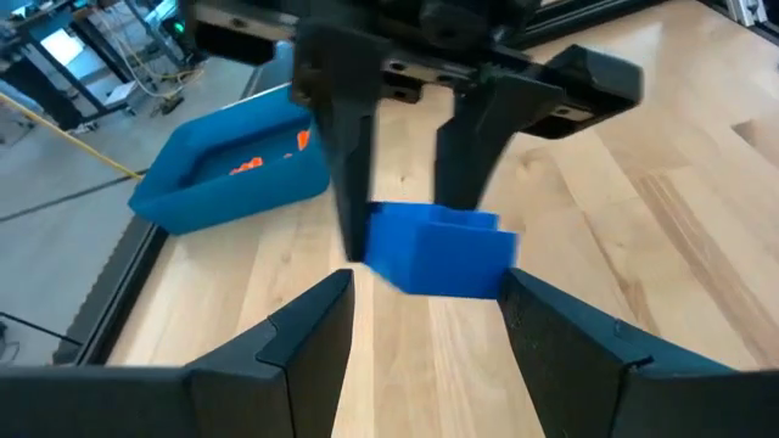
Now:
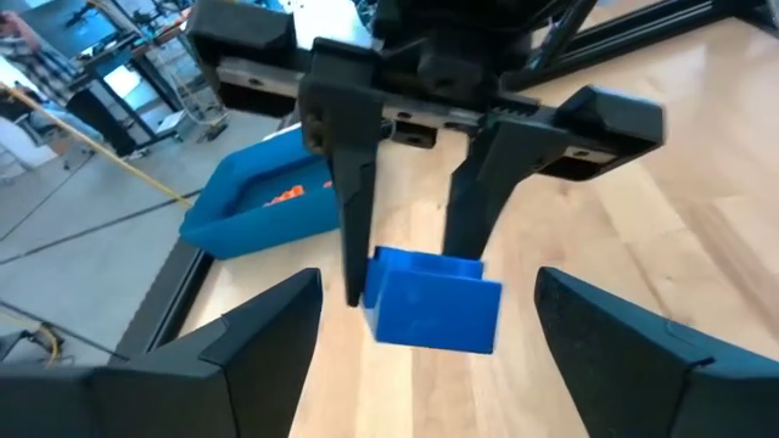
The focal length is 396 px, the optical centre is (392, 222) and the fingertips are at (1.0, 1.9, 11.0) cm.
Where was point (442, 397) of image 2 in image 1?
[403, 364]
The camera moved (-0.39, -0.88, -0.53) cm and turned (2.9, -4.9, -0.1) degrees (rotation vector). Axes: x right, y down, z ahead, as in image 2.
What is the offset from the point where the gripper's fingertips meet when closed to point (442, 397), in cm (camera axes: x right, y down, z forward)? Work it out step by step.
Same point in image 1: (403, 364)
Lens distortion: small
Without the rotation = (403, 364) rotated by (-2.9, 4.9, 0.1) degrees = (437, 388)
Parallax in y = 388 - 397 = -9 px, too small to triangulate
Depth by eye: about 29.1 cm
Right of the camera = (x - centre x) * depth / focal length = (442 - 392) * 29.1 / 396 = 3.7 cm
Down from the camera = (y - centre y) * depth / focal length = (397 - 222) * 29.1 / 396 = 12.9 cm
From the fingertips = (right, down, depth) - fingertips = (3.7, 12.9, 29.1) - (1.0, 1.9, 11.0) = (2.7, 11.0, 18.1) cm
If I closed now, would that point be between the fingertips? no
